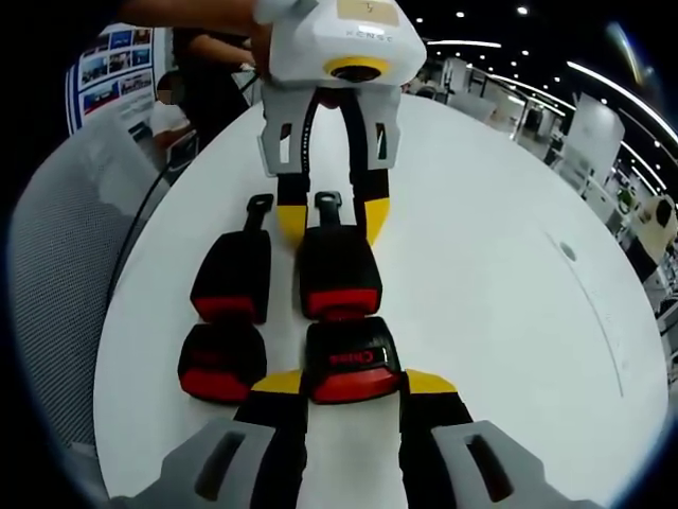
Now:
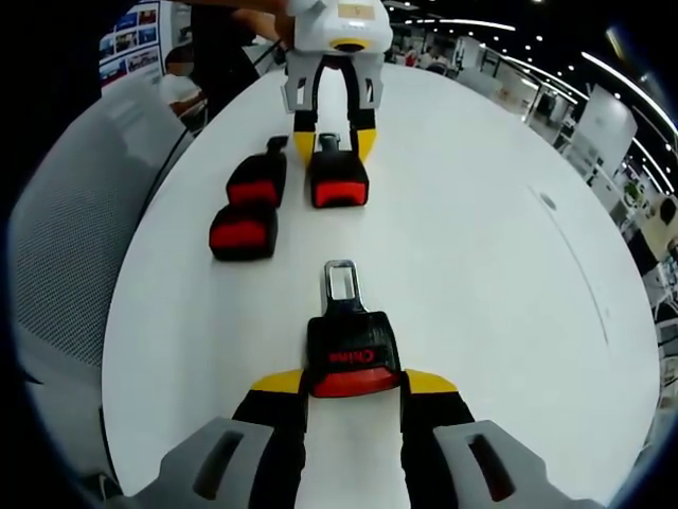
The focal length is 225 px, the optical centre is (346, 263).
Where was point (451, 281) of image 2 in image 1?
[478, 398]
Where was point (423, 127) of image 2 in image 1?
[430, 171]
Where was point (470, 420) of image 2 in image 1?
on the gripper
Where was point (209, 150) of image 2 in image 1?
[182, 207]
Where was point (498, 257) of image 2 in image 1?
[526, 348]
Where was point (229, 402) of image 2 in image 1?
out of view
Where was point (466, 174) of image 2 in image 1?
[486, 235]
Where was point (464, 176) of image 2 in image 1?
[485, 238]
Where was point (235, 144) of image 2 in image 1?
[211, 202]
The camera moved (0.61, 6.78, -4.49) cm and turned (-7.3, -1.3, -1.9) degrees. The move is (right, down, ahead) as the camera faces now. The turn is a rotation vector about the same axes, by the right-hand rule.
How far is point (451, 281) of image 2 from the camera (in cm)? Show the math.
Same point in image 1: (478, 398)
Lens distortion: too large to triangulate
Depth ≈ 17.1 cm
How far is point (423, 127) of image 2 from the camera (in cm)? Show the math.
Same point in image 1: (430, 171)
Lens distortion: too large to triangulate
Depth ≈ 34.3 cm
